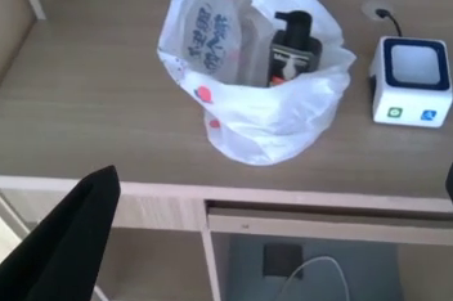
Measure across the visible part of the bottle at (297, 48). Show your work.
Physical size ≈ 6.5 cm
Edge pixels: (270, 48), (322, 48)
Apparent size = 322 − 270 = 52 px
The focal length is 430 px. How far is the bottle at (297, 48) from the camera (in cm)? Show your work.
Depth = focal length × physical size ÷ apparent size = 430 × 6.5 ÷ 52 = 53.8 cm
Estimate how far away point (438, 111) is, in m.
0.57
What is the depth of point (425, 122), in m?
0.59
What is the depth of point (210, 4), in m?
0.64
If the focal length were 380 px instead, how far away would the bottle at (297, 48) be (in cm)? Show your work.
Depth = focal length × physical size ÷ apparent size = 380 × 6.5 ÷ 52 = 47.5 cm
